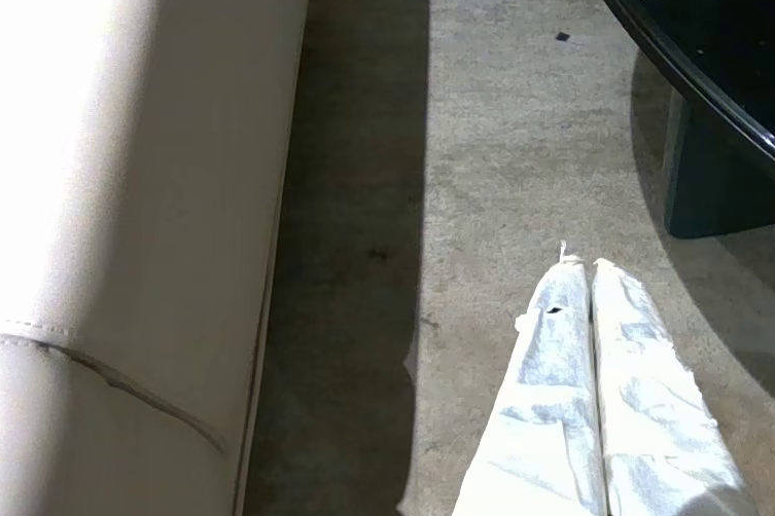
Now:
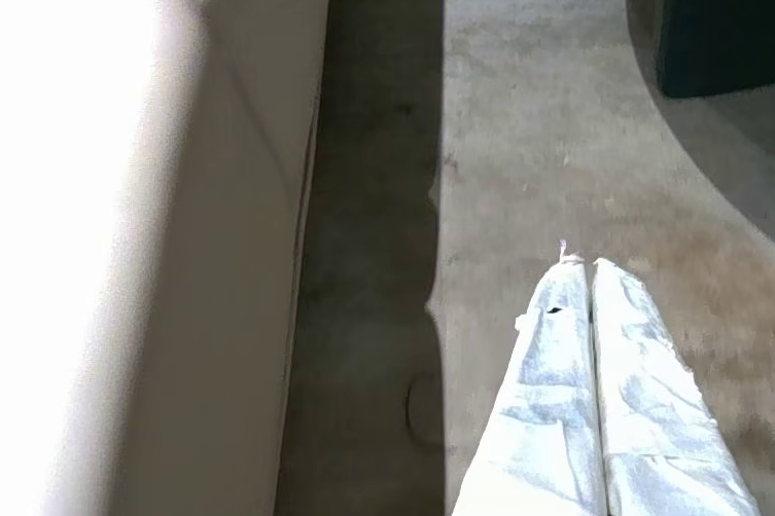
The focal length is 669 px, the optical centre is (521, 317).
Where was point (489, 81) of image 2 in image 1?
[475, 219]
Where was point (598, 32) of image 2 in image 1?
[598, 155]
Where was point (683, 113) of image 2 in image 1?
[694, 257]
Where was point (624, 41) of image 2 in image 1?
[627, 167]
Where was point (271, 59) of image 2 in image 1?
[189, 315]
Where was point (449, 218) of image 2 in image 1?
[426, 393]
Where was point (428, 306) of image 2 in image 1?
[401, 508]
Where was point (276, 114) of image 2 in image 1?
[198, 376]
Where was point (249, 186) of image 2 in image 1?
out of view
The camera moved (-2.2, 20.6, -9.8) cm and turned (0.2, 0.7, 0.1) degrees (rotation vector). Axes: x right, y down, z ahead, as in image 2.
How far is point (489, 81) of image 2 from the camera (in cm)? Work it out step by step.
Match in image 1: (475, 219)
Lens distortion: small
Corrected for the turn = (475, 219) rotated by (-0.2, -0.7, -0.1) degrees = (467, 221)
Disparity in y = 221 - 81 = 140 px
Pixels from centre = 221 - 317 = -96 px
Depth = (focal length × move down - pixels from centre × move ahead) / disparity = (669 × 20.6 - (-96) × (-9.8)) / 140 = (13781.4 - 940.8) / 140 = 12840.6 / 140 = 91.7 cm
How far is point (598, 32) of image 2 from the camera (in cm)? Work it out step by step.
Match in image 1: (598, 155)
Lens distortion: small
Corrected for the turn = (598, 155) rotated by (-0.2, -0.7, -0.1) degrees = (589, 158)
Disparity in y = 158 - 32 = 126 px
Pixels from centre = 158 - 317 = -159 px
Depth = (focal length × move down - pixels from centre × move ahead) / disparity = (669 × 20.6 - (-159) × (-9.8)) / 126 = (13781.4 - 1558.2) / 126 = 12223.2 / 126 = 97.0 cm
